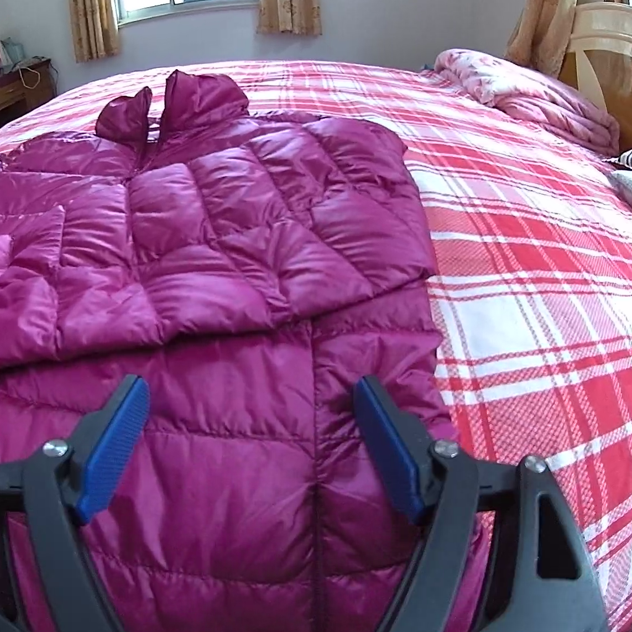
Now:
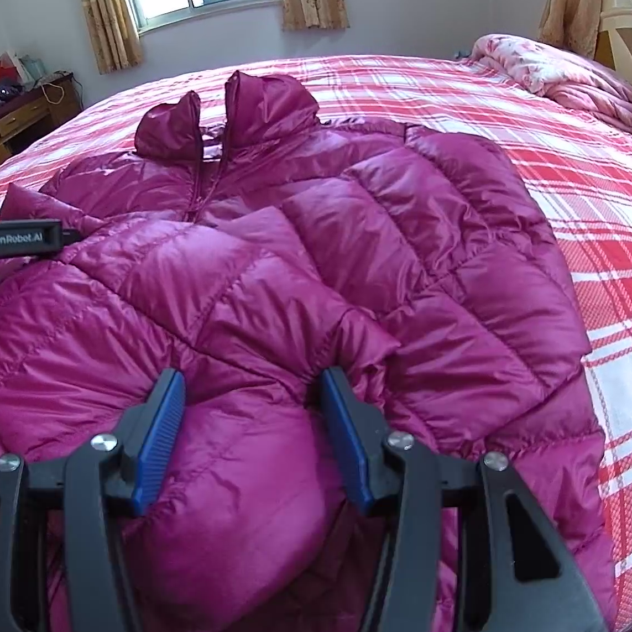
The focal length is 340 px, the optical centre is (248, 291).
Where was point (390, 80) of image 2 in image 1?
[338, 84]
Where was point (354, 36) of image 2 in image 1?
[325, 43]
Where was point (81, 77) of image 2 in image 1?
[58, 64]
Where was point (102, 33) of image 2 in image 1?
[83, 22]
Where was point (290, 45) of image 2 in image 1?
[261, 47]
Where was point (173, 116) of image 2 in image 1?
[129, 107]
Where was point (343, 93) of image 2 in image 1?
[287, 93]
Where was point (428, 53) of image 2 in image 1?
[394, 64]
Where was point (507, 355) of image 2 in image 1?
[339, 260]
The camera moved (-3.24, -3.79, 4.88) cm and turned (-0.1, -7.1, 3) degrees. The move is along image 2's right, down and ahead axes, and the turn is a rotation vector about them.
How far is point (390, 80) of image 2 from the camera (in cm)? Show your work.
In image 1: (338, 84)
Lens distortion: too large to triangulate
Depth: about 49.7 cm
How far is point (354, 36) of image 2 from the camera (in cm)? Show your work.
In image 1: (325, 43)
Lens distortion: too large to triangulate
Depth: about 129.7 cm
